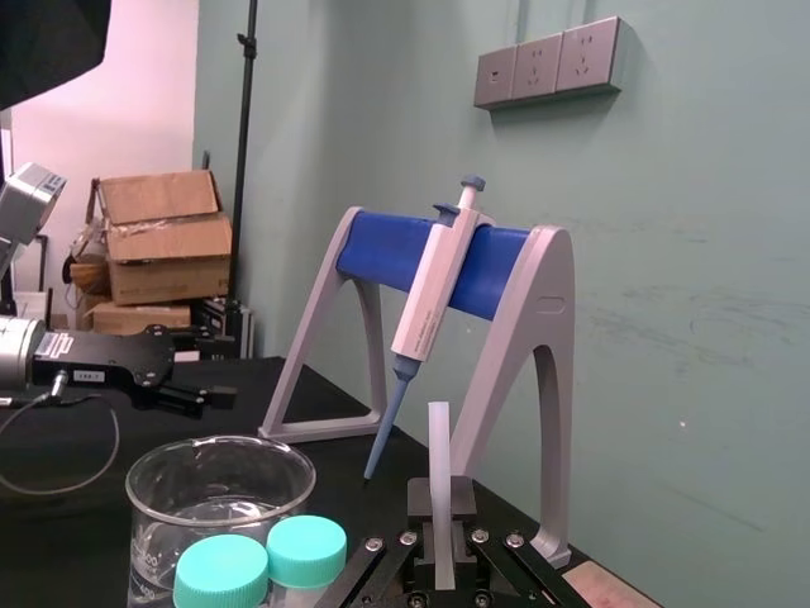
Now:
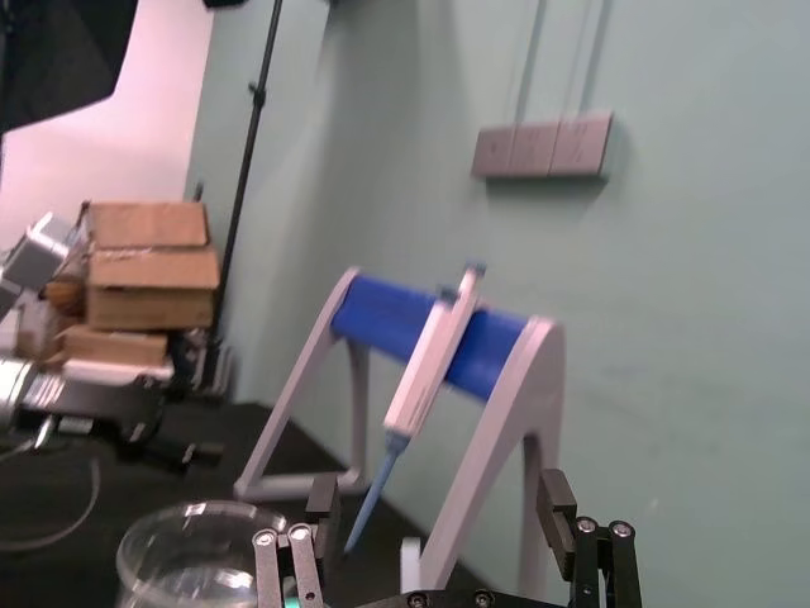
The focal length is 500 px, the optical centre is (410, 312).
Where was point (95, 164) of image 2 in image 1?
[101, 142]
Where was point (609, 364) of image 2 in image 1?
[629, 286]
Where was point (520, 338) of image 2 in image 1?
[525, 246]
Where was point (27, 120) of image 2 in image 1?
[22, 97]
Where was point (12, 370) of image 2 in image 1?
[19, 327]
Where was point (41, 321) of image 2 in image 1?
[70, 303]
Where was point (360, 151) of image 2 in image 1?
[359, 96]
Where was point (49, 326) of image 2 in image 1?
[79, 306]
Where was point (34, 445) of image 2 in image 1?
[49, 396]
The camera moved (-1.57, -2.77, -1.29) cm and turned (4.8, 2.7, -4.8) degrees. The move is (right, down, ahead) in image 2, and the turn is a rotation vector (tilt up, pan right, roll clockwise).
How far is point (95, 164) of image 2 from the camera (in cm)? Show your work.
Match in image 1: (101, 142)
Lens distortion: small
With the camera's turn undone = (101, 142) rotated by (-4.8, -2.7, 4.8) degrees = (90, 157)
Shift in y = 157 - 164 = -7 px, too small to triangulate
Estimated depth ≈ 232.2 cm
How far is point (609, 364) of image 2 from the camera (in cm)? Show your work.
Match in image 1: (629, 286)
Lens distortion: small
With the camera's turn undone = (629, 286) rotated by (-4.8, -2.7, 4.8) degrees = (601, 345)
Shift in y = 345 - 364 = -19 px
Pixels from centre = 345 - 312 = 33 px
Depth = (focal length × move down - pixels from centre × move ahead) / shift = (500 × (-2.77) - 33 × (-1.29)) / (-19) = (-1385 - (-42.57)) / (-19) = -1342.43 / (-19) = 70.7 cm
